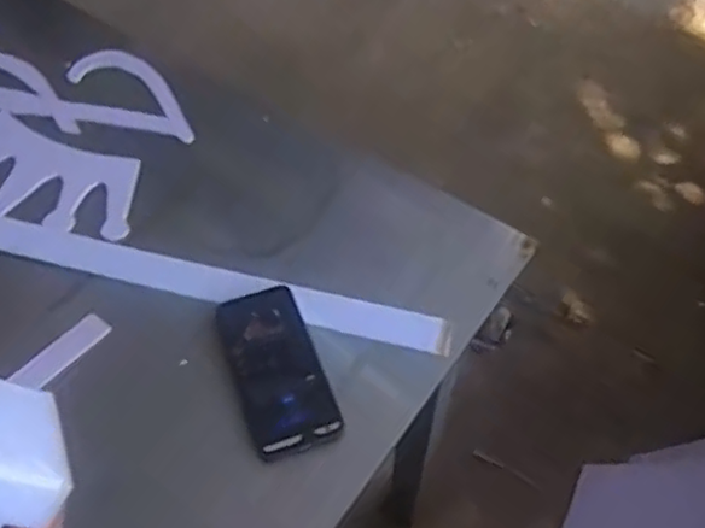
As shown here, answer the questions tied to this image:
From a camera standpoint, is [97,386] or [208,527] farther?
[97,386]

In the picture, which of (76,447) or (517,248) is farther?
(517,248)

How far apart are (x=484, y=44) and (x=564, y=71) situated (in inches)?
9.43

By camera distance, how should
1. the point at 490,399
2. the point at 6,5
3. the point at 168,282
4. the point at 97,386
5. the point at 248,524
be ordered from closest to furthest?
the point at 248,524 → the point at 97,386 → the point at 168,282 → the point at 6,5 → the point at 490,399

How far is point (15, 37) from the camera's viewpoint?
1071 mm

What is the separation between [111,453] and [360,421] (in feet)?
0.709

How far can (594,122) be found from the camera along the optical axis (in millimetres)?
2101

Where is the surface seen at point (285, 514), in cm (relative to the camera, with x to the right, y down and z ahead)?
(-5.4, 20.2, 62.4)

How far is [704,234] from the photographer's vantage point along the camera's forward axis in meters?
1.861

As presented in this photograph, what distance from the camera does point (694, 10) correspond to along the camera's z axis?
8.028 ft

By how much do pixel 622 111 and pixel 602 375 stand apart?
3.046 ft

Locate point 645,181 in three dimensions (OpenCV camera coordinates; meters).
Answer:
(0.733, -0.207, 1.975)

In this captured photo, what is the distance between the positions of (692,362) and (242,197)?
116.2cm

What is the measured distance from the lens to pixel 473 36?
2.270 m

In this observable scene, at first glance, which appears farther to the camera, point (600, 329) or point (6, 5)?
point (600, 329)

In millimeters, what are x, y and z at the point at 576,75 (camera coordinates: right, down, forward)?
(631, -534, 2217)

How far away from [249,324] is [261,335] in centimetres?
1.6

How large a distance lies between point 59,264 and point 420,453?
59.0 centimetres

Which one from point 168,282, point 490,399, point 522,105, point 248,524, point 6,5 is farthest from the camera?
point 522,105

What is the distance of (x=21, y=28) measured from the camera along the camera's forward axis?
1.073 metres

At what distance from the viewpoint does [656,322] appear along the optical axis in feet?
5.567

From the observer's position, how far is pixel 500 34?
2.320m

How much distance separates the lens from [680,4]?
2.467m
